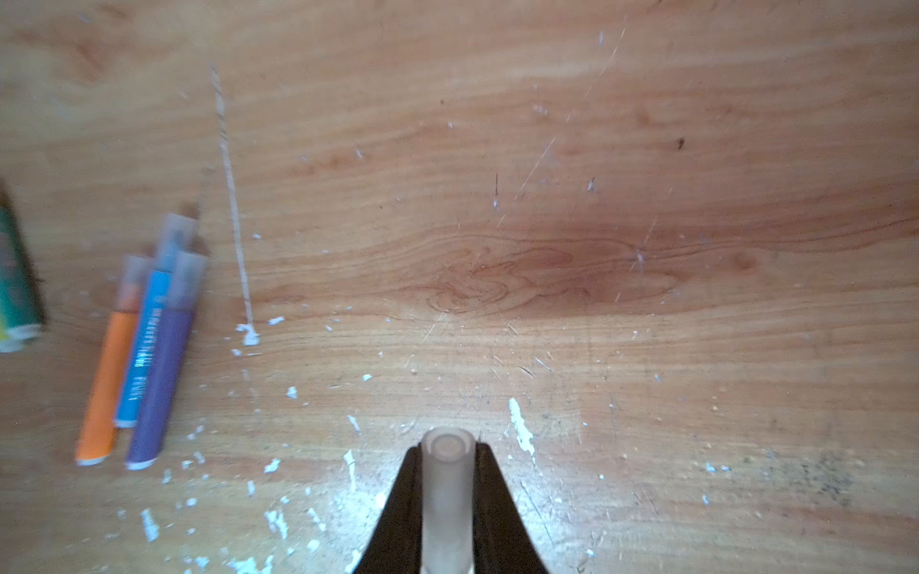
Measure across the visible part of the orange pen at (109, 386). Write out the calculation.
Physical size ≈ 13.3 cm
Edges: (90, 465), (143, 257)
Apparent size = √((143 - 90)² + (465 - 257)²) = 215 px
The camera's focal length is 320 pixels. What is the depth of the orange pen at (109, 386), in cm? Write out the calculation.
Distance = focal length × physical size / apparent size = 320 × 13.3 / 215 = 19.8 cm
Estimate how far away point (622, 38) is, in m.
0.173
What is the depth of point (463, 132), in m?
0.187
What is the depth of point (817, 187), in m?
0.154
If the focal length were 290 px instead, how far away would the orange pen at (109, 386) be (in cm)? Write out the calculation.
Distance = focal length × physical size / apparent size = 290 × 13.3 / 215 = 17.9 cm
